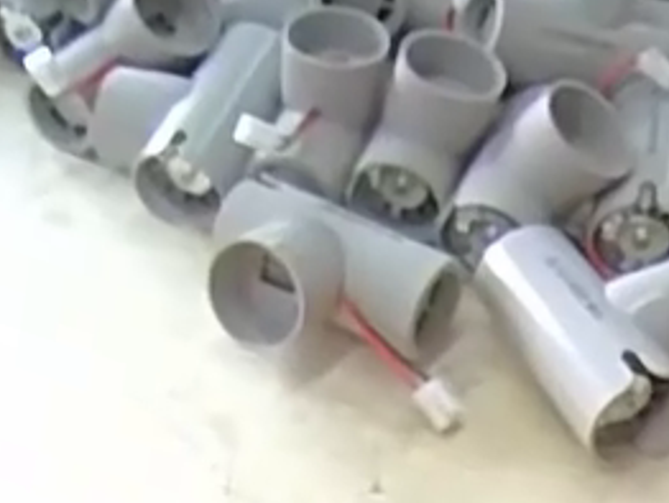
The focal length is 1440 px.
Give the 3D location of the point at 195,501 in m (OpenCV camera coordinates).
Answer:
(-0.039, 0.069, 0.396)

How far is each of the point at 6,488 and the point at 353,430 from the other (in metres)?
0.10

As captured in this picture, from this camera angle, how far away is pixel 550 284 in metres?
0.42

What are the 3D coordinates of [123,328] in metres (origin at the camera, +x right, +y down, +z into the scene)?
(-0.066, 0.024, 0.449)

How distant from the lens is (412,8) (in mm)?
509

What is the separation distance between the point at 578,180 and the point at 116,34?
0.577 feet

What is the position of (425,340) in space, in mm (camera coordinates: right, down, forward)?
(28, 28, 443)

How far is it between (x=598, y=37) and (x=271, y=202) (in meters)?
0.13

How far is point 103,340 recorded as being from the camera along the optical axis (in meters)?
0.45

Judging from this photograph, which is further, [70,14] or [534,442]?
[70,14]

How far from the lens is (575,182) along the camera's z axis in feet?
1.50

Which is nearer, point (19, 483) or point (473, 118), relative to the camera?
point (19, 483)

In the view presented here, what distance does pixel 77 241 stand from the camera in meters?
0.48

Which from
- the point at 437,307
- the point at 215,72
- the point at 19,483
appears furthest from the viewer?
the point at 215,72

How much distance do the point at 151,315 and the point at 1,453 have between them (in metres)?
0.08

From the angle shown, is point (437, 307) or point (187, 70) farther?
point (187, 70)

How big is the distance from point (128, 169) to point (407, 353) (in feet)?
0.44

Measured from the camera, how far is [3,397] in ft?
1.38

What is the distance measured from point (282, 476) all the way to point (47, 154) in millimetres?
177

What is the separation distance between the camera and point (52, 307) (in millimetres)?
455

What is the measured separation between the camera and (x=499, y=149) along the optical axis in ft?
1.51

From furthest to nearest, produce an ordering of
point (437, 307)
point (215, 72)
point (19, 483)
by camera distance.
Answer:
point (215, 72) > point (437, 307) > point (19, 483)

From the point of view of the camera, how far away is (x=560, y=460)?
40.7 cm
